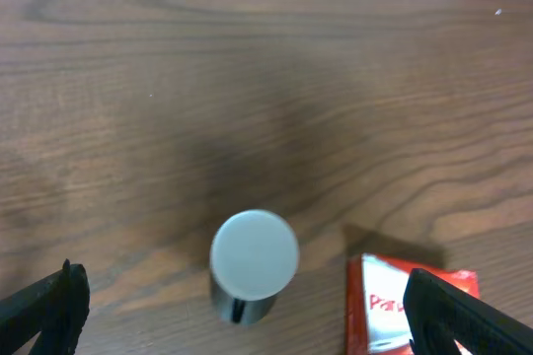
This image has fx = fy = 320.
end effector to the red box at (377,324) axial: 5.4 cm
end effector to the white cap at (254,257) axial: 1.4 cm
the red box at (377,324) L-R distance from jaws: 7.3 cm right
the red box at (377,324) above/below tool axis (wrist cam): 7.7 cm down
